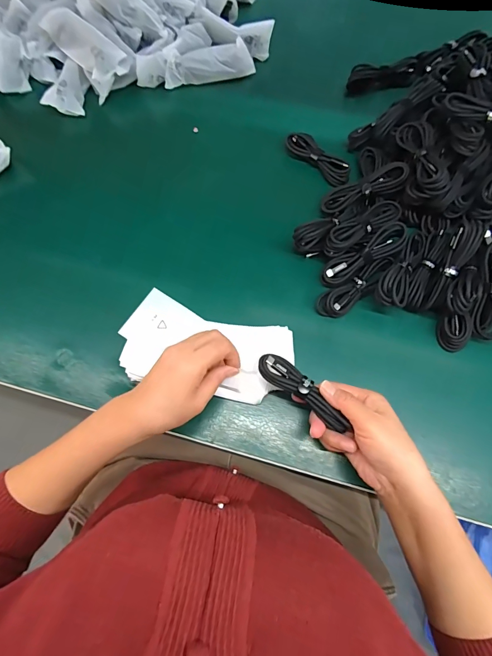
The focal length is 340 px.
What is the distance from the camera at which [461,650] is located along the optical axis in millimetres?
287

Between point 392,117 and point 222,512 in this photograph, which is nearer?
point 222,512

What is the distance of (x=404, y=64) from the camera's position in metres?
0.523

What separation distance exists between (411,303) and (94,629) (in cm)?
40.2

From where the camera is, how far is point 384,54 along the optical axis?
0.564m

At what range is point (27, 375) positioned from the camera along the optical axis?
1.346 ft

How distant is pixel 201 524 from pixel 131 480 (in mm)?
203

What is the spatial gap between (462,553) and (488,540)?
70.1 cm

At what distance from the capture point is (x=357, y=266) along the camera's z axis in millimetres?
422

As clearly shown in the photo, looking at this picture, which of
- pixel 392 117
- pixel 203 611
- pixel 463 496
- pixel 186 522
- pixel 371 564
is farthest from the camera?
pixel 392 117

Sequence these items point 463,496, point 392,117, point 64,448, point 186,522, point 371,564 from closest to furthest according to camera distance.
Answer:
point 186,522, point 64,448, point 463,496, point 371,564, point 392,117

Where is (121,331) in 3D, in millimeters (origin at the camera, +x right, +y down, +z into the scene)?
(-144, 4, 393)

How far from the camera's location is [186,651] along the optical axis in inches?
6.88

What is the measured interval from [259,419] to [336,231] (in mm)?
244

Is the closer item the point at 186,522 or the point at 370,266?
the point at 186,522

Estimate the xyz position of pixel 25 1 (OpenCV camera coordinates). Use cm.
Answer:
(-35.2, -52.0, 54.1)

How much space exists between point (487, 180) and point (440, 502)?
37.5 centimetres

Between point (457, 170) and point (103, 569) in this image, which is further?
point (457, 170)

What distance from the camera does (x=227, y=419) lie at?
39.0 cm

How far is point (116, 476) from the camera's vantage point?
42.7cm

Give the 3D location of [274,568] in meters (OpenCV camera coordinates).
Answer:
(0.019, 0.155, 0.219)

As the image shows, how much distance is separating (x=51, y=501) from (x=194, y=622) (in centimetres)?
18.7

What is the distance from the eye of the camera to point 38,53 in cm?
54.4
